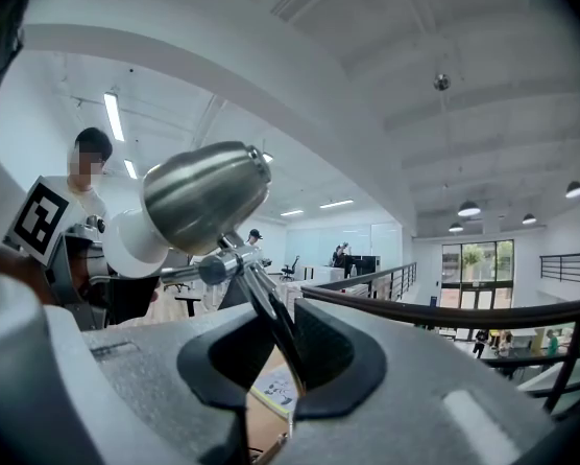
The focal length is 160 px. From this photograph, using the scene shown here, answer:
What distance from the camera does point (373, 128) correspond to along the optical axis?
2.14 meters

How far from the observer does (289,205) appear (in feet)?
21.13

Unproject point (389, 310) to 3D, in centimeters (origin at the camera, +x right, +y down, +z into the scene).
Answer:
(46.8, 37.6, 64.1)

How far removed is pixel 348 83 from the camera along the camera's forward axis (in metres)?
1.63

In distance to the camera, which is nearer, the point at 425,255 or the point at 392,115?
the point at 392,115

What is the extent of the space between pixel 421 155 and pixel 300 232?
16.367 feet

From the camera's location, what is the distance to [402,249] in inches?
163.07

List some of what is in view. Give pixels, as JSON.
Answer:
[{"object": "shade", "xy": [203, 196]}, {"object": "stem", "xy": [269, 314]}]

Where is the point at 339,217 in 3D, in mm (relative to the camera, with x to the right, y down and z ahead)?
(1851, -531, 5698)

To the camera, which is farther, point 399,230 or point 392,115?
point 399,230

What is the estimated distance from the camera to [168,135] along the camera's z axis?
97.13 inches

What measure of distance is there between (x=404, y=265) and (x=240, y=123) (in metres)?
5.04

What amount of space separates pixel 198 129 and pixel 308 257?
543.9cm

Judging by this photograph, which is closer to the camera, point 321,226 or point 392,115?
point 392,115

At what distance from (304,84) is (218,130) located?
7.914ft

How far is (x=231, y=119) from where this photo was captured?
2369 millimetres

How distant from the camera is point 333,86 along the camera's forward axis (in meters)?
1.30

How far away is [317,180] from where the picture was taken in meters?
4.59
